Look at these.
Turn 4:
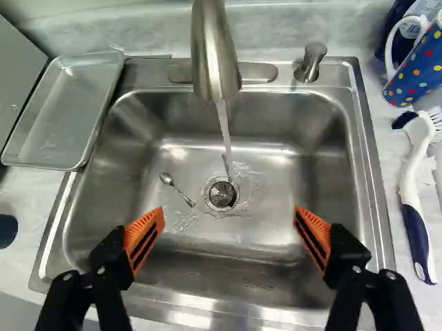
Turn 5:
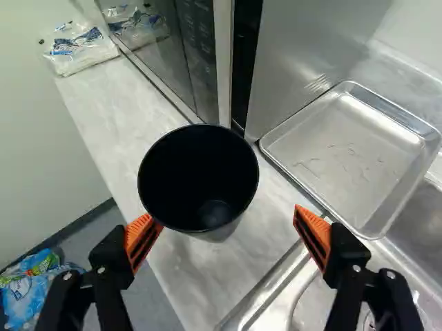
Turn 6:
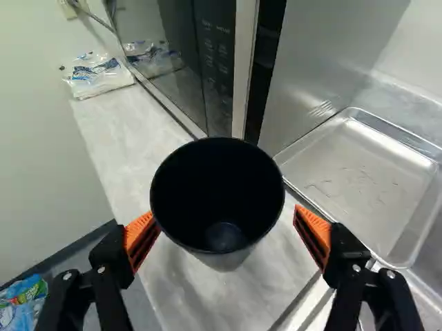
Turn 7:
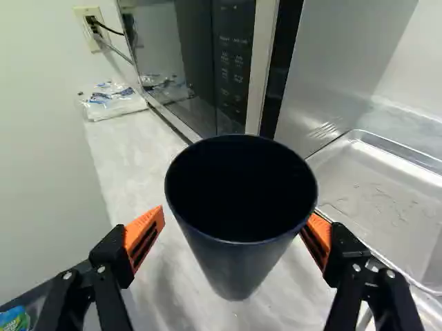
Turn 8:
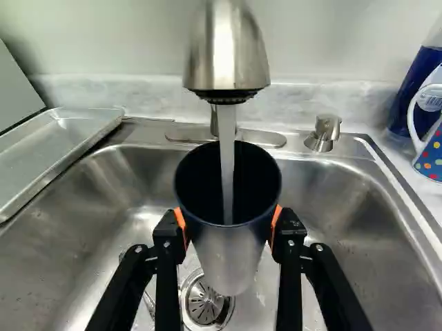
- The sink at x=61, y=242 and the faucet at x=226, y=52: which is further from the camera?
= sink
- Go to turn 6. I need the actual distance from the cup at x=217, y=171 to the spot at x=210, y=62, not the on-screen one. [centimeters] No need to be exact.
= 12
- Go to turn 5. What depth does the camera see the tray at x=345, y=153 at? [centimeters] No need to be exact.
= 33
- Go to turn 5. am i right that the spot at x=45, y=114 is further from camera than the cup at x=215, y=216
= yep
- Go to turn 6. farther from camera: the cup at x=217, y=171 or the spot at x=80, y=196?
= spot at x=80, y=196
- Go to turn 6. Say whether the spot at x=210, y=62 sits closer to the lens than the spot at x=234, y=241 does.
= yep
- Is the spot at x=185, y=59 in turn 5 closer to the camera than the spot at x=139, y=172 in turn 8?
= yep
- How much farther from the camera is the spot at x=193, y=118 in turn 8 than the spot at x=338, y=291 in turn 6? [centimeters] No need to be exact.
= 33
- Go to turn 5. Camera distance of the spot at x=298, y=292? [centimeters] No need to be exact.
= 22
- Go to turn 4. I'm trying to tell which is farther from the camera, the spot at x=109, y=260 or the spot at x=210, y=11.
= spot at x=210, y=11
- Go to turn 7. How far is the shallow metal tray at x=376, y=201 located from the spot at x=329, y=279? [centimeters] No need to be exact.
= 26
